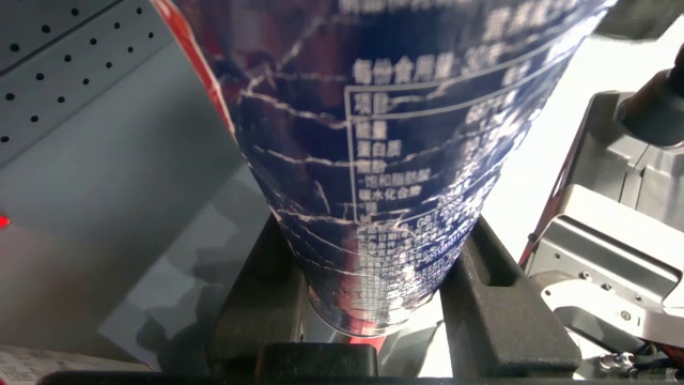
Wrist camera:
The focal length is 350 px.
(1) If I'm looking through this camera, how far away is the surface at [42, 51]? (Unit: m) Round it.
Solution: Looks like 0.26 meters.
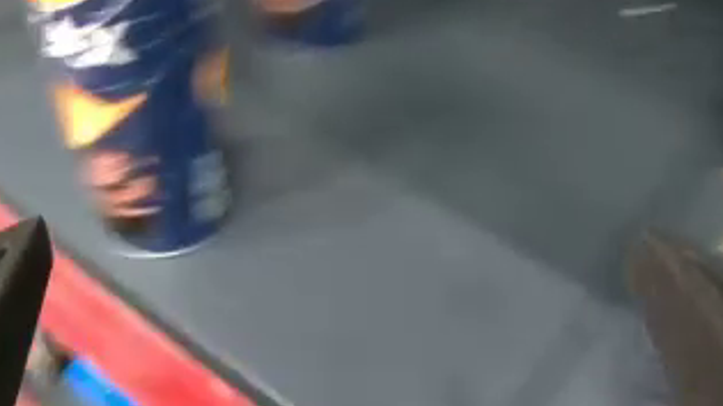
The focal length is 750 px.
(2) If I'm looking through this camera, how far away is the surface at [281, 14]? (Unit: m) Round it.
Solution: Looks like 0.44 meters.
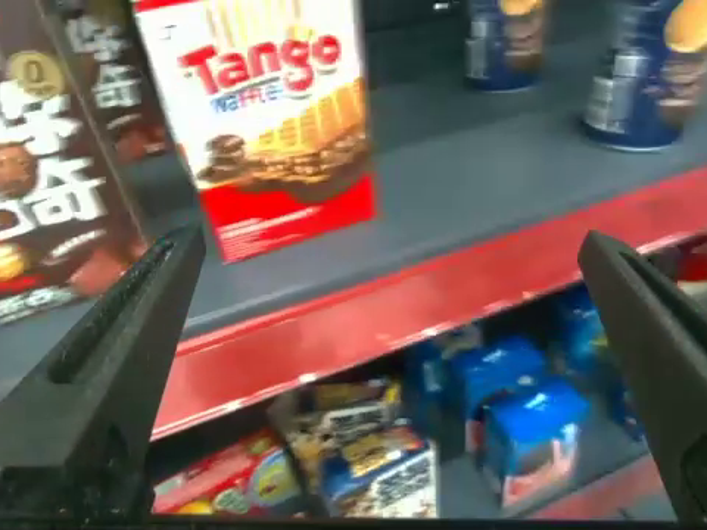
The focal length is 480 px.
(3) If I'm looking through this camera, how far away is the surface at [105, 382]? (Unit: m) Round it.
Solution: Looks like 0.08 meters.
